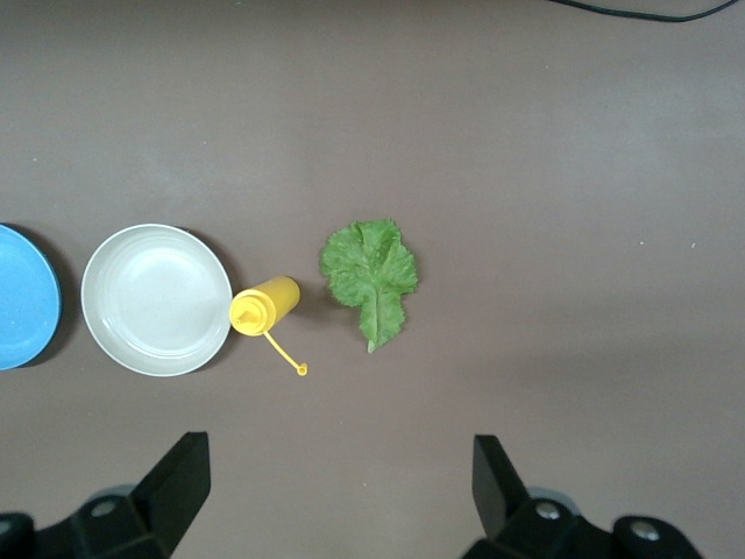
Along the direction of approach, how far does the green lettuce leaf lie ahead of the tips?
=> 409 mm
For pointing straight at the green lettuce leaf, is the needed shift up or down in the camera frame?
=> up
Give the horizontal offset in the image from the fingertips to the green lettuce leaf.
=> right: 6 mm
